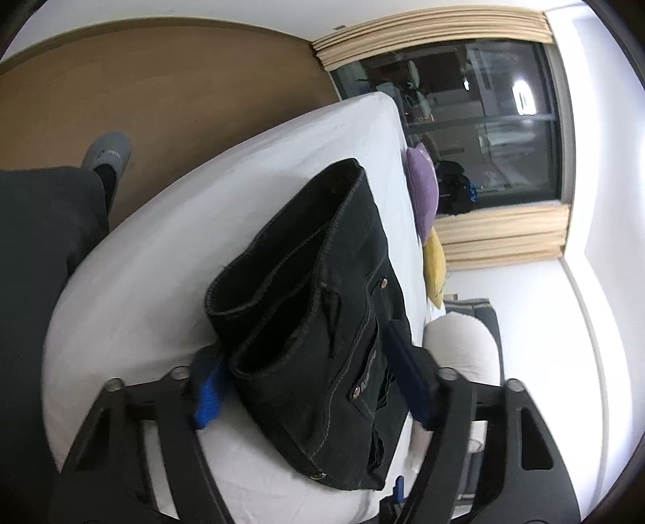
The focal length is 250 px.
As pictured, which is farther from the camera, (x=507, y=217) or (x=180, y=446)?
(x=507, y=217)

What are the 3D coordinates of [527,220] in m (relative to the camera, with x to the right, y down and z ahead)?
(2.539, -0.522, 2.195)

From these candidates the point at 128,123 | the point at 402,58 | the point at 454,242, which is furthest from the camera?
the point at 454,242

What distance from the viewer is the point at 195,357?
0.278 ft

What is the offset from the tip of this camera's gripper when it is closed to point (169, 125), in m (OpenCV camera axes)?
(-0.552, -0.543, 0.562)

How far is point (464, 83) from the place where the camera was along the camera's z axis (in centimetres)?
190.7

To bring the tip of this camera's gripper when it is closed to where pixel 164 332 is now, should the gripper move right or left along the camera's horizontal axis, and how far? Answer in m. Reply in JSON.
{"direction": "left", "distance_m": 0.075}

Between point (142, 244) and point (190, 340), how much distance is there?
56mm

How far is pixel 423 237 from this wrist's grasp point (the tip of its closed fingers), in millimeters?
932

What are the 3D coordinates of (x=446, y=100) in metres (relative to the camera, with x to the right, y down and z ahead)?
(1.513, -1.923, 2.185)

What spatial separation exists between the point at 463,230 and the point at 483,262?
596mm

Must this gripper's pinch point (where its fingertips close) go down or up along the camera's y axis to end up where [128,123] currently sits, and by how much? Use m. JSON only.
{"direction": "up", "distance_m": 0.501}

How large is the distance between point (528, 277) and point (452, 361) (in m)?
2.737

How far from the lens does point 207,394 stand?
0.068 meters

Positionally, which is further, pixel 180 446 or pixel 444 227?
pixel 444 227

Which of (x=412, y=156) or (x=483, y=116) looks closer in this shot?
(x=412, y=156)

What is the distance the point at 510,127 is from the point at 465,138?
2.176 ft

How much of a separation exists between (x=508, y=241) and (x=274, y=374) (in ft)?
11.095

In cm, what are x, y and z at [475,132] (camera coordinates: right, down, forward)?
(190.0, -158.7, 224.5)

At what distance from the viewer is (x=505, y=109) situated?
184.9 centimetres

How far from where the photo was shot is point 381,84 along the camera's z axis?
2290 mm

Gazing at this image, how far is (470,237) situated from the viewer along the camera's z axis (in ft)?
8.516

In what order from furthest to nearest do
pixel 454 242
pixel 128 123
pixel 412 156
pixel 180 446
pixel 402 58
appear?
pixel 454 242, pixel 402 58, pixel 412 156, pixel 128 123, pixel 180 446

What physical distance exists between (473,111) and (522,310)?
2440mm

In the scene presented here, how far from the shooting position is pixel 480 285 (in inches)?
104.29

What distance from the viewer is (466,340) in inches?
32.86

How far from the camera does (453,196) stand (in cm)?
214.2
